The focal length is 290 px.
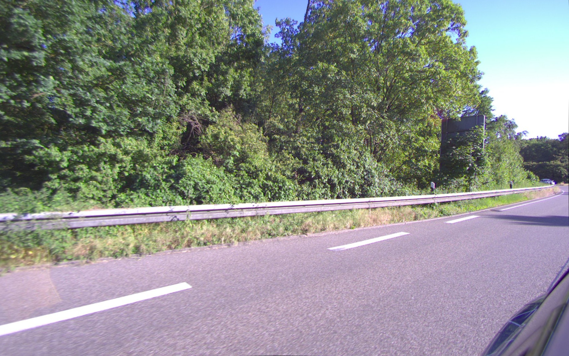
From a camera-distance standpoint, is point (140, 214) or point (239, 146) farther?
point (239, 146)

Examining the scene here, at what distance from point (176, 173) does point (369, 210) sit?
5.95 m

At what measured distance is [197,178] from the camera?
323 inches

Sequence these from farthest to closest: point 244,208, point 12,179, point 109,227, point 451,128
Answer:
1. point 451,128
2. point 12,179
3. point 244,208
4. point 109,227

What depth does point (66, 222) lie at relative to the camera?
17.2 ft

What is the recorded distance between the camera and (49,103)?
10857mm

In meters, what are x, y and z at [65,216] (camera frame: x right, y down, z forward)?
(-3.89, 0.73, 5.31)

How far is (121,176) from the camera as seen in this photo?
9177 mm

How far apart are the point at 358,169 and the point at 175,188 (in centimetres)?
780

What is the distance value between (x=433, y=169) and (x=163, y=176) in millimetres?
15457

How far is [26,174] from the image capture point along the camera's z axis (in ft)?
31.0

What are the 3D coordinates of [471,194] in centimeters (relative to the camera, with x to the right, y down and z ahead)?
(903, 89, 1391)

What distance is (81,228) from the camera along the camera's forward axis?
5426 mm

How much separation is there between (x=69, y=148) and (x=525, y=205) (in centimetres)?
2033

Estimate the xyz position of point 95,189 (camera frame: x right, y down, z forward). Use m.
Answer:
(-5.01, 0.38, 7.96)

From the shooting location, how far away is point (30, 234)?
493 centimetres

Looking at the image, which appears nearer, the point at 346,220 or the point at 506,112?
the point at 346,220

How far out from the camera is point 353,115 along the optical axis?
21.0 metres

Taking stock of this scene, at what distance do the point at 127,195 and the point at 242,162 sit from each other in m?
3.49

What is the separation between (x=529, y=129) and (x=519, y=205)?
5160cm

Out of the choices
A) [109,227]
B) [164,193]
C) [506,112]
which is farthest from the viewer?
[506,112]

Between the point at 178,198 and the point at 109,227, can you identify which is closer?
the point at 109,227

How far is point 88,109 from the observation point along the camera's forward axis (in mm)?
9220
